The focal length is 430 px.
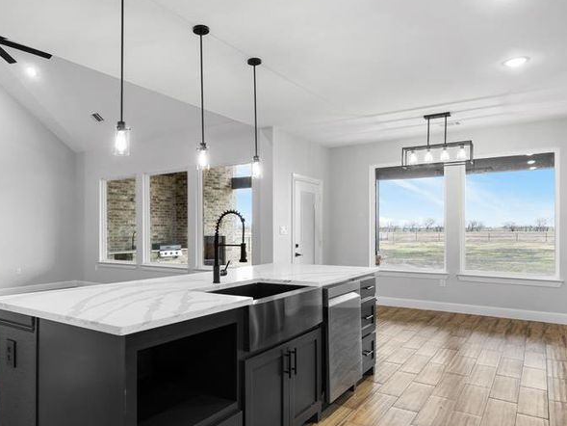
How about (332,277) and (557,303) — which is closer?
(332,277)

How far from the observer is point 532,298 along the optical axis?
6.14 meters

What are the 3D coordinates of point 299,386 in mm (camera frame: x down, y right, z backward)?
(1063, 93, -2638)

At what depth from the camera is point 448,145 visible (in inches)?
208

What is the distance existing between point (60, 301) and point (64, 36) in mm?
2082

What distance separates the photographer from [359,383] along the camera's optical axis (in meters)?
3.64

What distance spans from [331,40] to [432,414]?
109 inches

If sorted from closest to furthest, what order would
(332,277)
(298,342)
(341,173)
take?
(298,342), (332,277), (341,173)

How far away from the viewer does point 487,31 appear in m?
3.34

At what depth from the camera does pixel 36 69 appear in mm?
6572

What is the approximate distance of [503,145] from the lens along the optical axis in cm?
641

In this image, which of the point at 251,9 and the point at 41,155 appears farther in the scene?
the point at 41,155

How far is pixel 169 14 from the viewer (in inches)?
112

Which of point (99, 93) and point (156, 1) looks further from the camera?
point (99, 93)

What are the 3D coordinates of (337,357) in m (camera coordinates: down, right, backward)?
(1.02, 0.37, -3.08)

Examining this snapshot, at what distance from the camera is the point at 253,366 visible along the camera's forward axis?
7.23 ft

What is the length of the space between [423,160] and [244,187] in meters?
2.68

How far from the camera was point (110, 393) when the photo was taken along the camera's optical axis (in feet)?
5.01

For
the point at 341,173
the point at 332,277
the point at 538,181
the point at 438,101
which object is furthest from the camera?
the point at 341,173

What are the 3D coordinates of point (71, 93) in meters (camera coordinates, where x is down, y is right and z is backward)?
(-1.97, -3.49, -6.88)

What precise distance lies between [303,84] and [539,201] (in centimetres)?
391

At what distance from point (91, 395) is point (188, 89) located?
3.38 meters

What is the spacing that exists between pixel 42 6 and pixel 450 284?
6.11 meters
